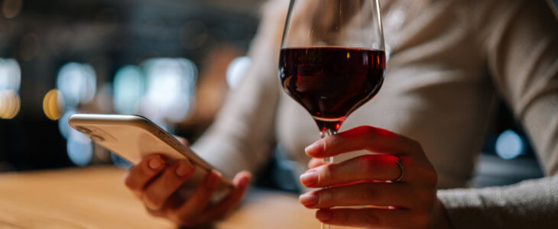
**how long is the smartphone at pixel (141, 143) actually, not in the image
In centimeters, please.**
Approximately 13.8 cm.

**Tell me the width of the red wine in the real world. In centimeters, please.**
The red wine: about 7.7 cm.

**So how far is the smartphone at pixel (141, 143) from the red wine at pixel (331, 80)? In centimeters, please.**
It comes to 16.3 cm.

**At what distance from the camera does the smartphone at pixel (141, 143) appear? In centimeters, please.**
That's 60.2 cm.

